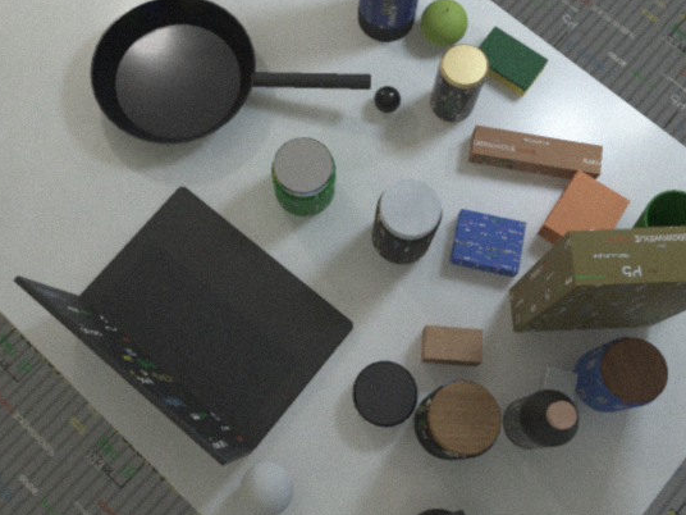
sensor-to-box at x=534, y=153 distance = 116.1 centimeters
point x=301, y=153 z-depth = 109.0 centimeters
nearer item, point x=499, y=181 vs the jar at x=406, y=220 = the jar at x=406, y=220
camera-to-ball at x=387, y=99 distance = 117.6 centimeters
